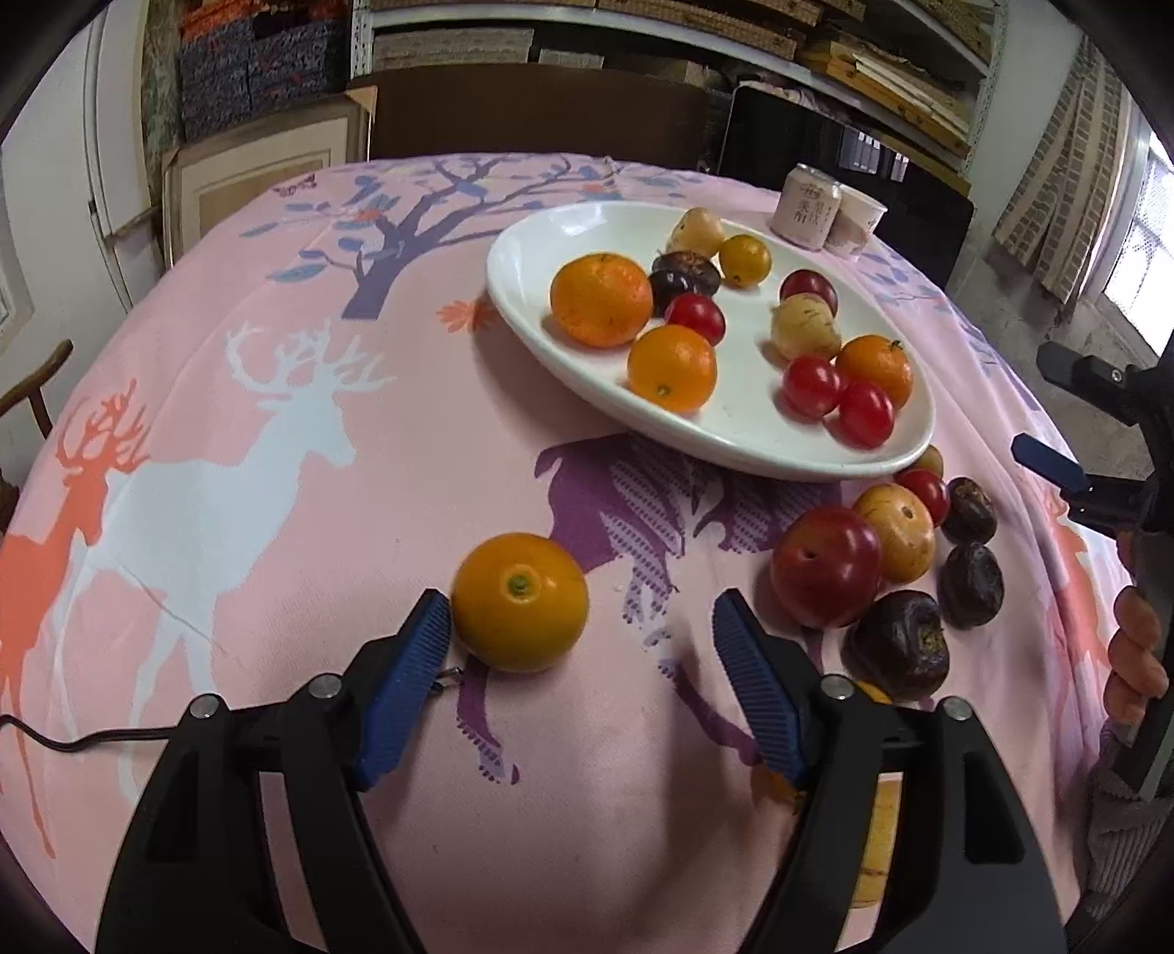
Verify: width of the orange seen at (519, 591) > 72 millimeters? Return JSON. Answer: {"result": false}
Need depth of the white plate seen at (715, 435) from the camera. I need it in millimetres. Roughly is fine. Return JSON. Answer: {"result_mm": 138}
